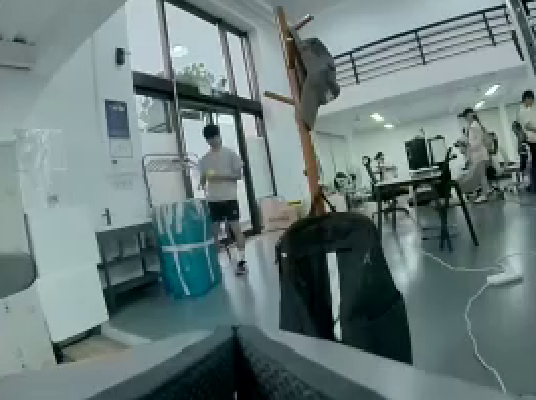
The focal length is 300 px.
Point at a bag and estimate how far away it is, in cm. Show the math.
Position in the image: (350, 287)
Edge pixels: (279, 292), (395, 285)
Apparent size = √((395 - 279)² + (292 - 285)²) = 116 px
Actual size ≈ 27.6 cm
Depth = focal length · actual size / apparent size = 300 · 27.6 / 116 = 71.4 cm
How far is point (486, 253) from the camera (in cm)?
211.8
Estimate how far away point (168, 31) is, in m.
4.541
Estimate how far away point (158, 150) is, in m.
3.870
